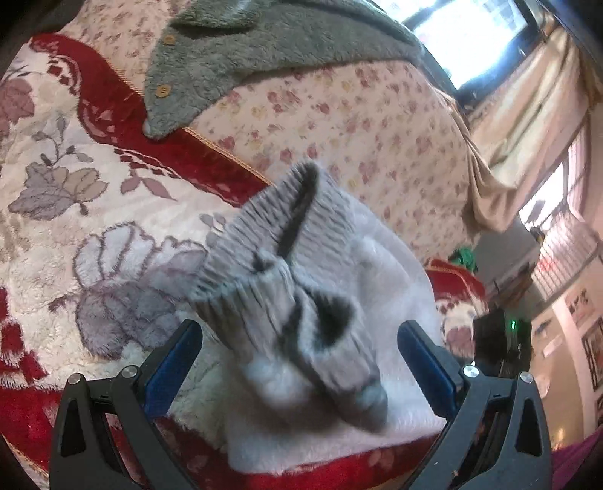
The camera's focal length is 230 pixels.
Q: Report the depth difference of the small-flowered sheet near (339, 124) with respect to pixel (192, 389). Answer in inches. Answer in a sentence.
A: The small-flowered sheet near (339, 124) is farther from the camera than pixel (192, 389) by 12.5 in.
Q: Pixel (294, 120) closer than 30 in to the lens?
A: Yes
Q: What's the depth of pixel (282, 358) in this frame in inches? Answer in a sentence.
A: The photo places pixel (282, 358) at a depth of 3.7 in.
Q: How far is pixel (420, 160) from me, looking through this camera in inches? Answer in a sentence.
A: The estimated depth of pixel (420, 160) from the camera is 22.2 in.
